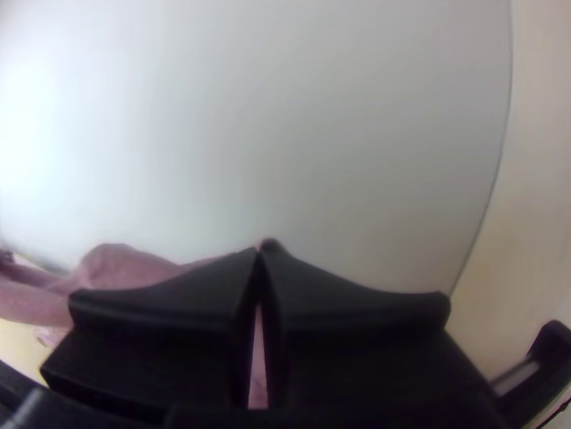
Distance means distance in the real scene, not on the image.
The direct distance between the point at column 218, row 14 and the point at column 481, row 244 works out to 0.927 m.
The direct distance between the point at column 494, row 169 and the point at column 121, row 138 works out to 0.988 m.
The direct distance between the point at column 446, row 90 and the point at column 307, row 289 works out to 0.665 m.
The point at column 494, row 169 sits 0.574 m from the camera.
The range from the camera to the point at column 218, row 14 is 0.472 m.
